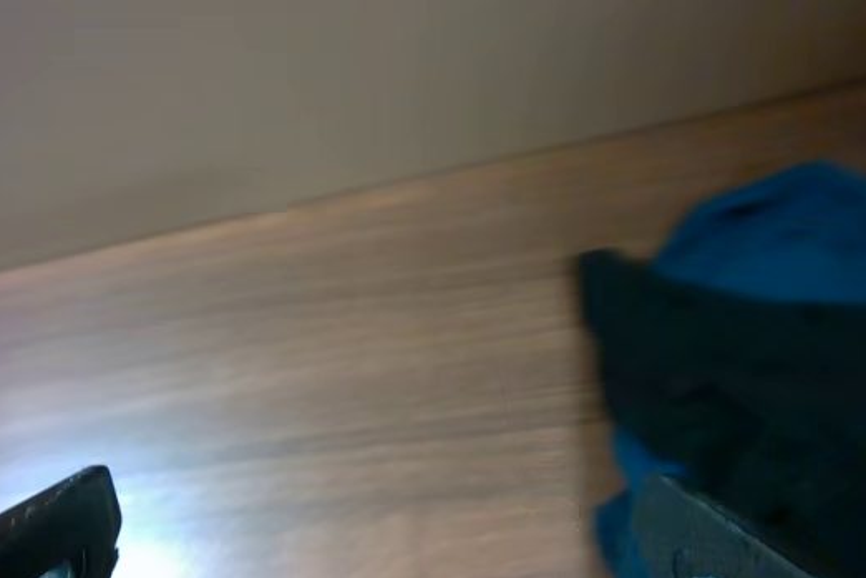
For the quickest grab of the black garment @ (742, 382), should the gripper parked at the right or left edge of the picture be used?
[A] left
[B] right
B
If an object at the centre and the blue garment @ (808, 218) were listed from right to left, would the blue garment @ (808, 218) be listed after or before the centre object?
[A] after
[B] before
B
